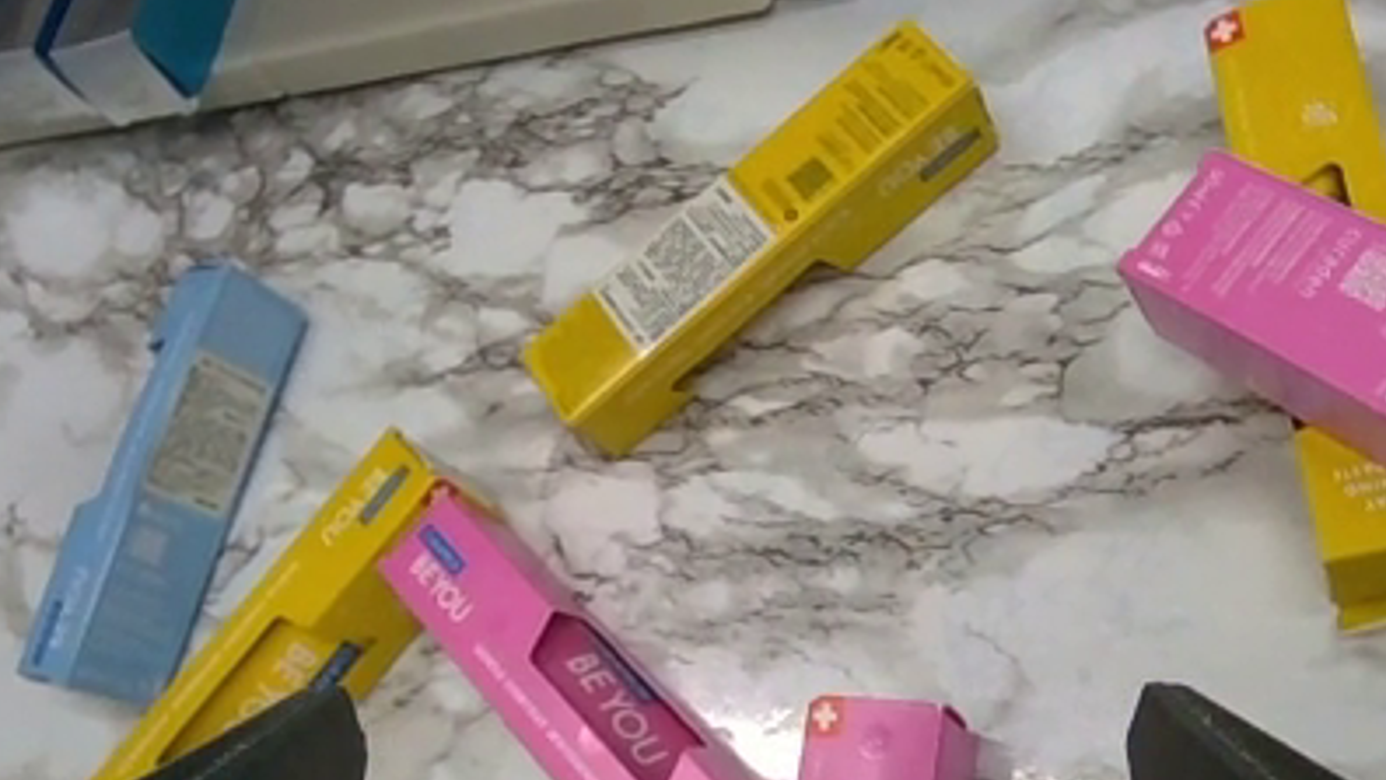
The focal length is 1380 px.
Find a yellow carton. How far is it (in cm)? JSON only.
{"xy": [897, 131], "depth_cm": 40.2}
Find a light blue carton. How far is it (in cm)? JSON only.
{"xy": [141, 547], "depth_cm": 47.8}
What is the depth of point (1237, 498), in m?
0.359
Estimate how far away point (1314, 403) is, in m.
0.310
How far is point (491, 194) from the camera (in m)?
0.516
